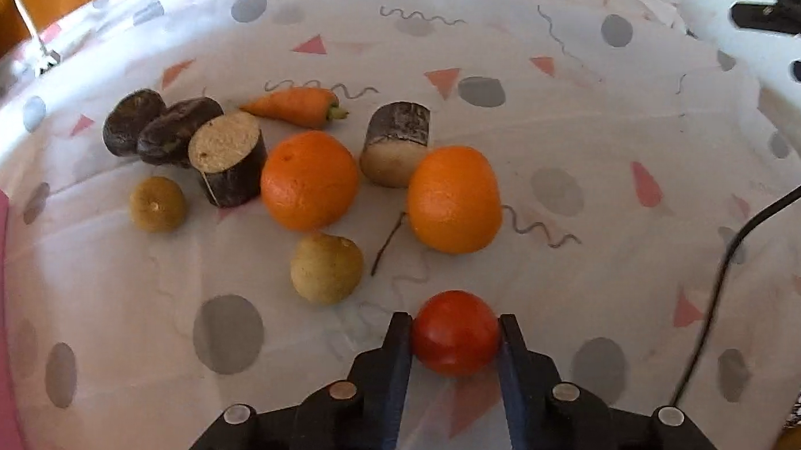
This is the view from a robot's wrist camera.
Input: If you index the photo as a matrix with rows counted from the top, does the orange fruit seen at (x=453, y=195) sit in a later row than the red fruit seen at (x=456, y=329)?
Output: no
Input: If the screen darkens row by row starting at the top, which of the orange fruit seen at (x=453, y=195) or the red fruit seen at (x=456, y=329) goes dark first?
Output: the orange fruit
